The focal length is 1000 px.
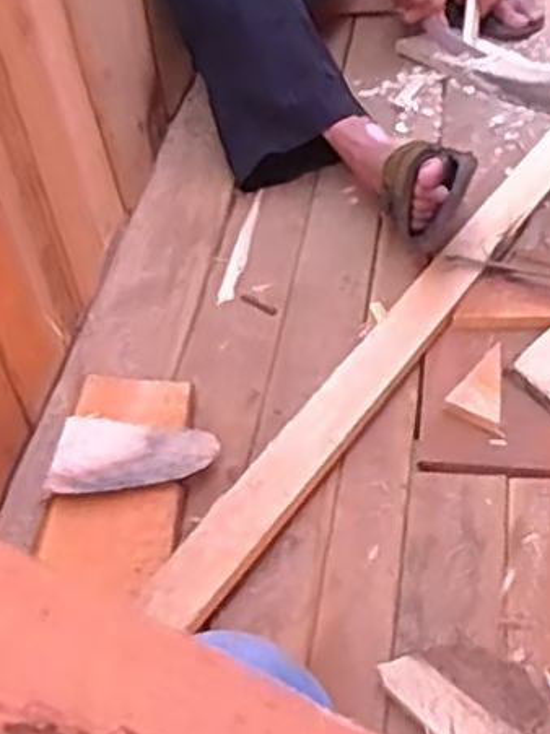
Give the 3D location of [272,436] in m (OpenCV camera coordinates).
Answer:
(-0.001, 0.065, 0.949)

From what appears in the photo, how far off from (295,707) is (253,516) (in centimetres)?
44.3

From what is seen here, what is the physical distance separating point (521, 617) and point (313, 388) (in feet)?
1.001

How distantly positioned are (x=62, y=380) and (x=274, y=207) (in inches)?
13.17

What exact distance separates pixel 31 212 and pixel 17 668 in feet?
2.267

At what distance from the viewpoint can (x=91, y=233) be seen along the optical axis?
1116 mm

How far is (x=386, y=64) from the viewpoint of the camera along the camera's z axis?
1.392m

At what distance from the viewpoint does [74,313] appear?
1068 millimetres

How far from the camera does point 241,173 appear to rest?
1.207 meters

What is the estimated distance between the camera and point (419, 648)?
79.1 cm

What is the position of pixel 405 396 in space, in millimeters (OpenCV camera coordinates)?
(126, 28, 956)

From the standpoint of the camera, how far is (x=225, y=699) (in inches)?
14.93

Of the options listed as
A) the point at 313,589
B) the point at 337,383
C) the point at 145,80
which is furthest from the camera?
the point at 145,80

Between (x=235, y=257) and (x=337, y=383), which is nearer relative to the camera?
(x=337, y=383)

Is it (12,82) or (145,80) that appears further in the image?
(145,80)

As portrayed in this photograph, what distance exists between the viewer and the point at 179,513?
0.895 meters

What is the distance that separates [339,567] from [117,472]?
0.212 meters

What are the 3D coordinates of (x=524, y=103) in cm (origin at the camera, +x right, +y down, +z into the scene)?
(32.9, -34.8, 128.3)

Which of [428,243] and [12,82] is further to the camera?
[428,243]

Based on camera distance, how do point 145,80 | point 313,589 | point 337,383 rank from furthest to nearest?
point 145,80, point 337,383, point 313,589

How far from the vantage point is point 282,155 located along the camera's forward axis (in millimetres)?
1180

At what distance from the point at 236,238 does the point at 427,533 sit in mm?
448

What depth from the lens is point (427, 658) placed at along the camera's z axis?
0.784 meters
